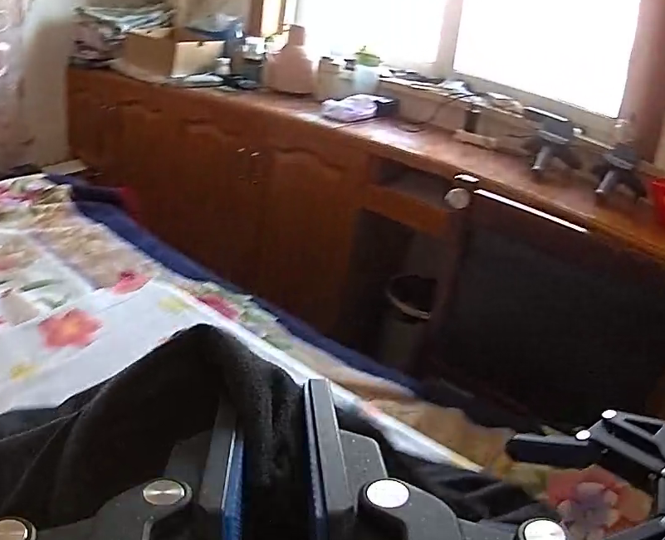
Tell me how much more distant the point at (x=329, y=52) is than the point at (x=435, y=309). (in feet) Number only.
2.3
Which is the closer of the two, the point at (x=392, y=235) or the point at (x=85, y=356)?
point at (x=85, y=356)
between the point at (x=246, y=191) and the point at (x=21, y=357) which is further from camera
point at (x=246, y=191)
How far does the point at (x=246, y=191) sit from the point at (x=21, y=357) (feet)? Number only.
4.1
